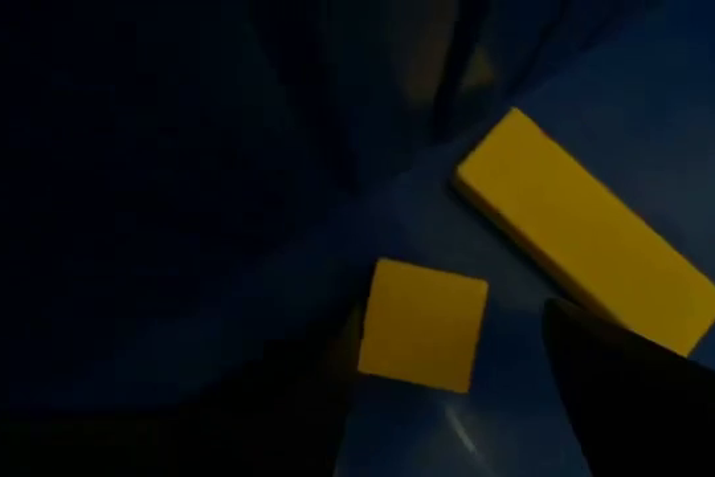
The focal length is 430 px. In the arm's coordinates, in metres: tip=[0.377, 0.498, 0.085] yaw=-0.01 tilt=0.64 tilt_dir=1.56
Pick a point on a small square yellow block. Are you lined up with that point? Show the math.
Small square yellow block: at (423, 325)
Where the gripper would land if it went straight down: (454, 317)
Gap right in the image ≈ -0.008 m
Gap up in the image ≈ -0.002 m
Image right, in the arm's axes = (cos(yaw), sin(yaw)) = (cos(-0.01), sin(-0.01)) = (1.000, -0.010)
Image up, in the arm's axes = (-sin(yaw), cos(yaw)) = (0.010, 1.000)
Move = gap right * image right + gap up * image up = -0.008 * (1.000, -0.010) + (-0.002) * (0.010, 1.000) = (-0.008, -0.002) m
Goal = tip + move = (0.377, 0.498) + (-0.008, -0.002) = (0.369, 0.496) m
Distance to move = sqrt((-0.008)^2 + (-0.002)^2) = 0.008 m
Lined up (within 0.02 m)? 0.008 < 0.02, so yes
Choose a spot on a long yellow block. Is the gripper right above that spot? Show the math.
Long yellow block: at (591, 231)
Where the gripper would land if it went straight down: (454, 317)
Gap right in the image ≈ 0.042 m
Gap up in the image ≈ 0.026 m
Image right, in the arm's axes = (cos(yaw), sin(yaw)) = (cos(-0.01), sin(-0.01)) = (1.000, -0.010)
Image up, in the arm's axes = (-sin(yaw), cos(yaw)) = (0.010, 1.000)
Move = gap right * image right + gap up * image up = 0.042 * (1.000, -0.010) + 0.026 * (0.010, 1.000) = (0.042, 0.026) m
Goal = tip + move = (0.377, 0.498) + (0.042, 0.026) = (0.419, 0.524) m
Distance to move = sqrt(0.042^2 + 0.026^2) = 0.049 m
Lined up (within 0.02 m)? 0.049 >= 0.02, so no
